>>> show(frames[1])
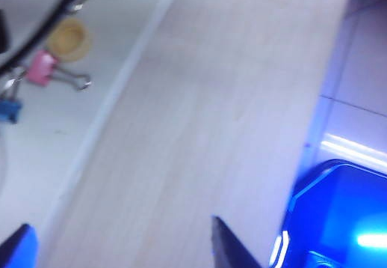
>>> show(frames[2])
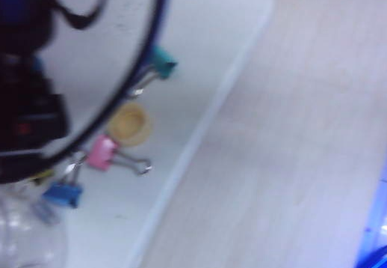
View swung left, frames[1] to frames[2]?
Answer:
yes
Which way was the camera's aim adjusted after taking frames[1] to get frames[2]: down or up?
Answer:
up
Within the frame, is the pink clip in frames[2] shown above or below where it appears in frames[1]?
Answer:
below
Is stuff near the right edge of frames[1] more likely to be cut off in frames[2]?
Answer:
yes
